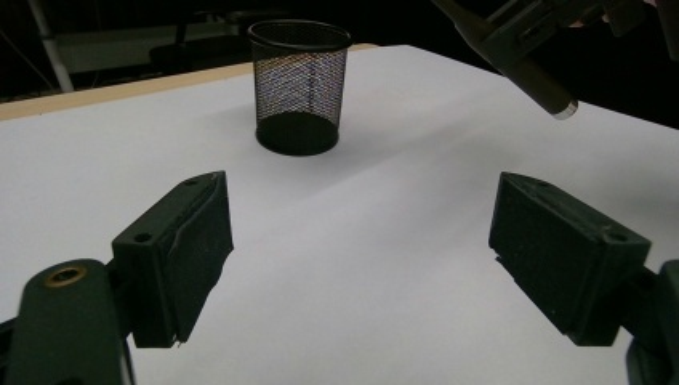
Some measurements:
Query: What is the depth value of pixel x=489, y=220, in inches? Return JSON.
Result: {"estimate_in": 10.9}
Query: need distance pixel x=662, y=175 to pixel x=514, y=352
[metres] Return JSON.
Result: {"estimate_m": 0.320}
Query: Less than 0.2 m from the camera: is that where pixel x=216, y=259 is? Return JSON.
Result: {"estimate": true}
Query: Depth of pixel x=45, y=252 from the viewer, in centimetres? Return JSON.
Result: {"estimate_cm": 21.0}
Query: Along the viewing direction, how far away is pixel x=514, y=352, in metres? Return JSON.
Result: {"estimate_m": 0.188}
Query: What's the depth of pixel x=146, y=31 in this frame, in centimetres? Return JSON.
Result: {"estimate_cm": 149.7}
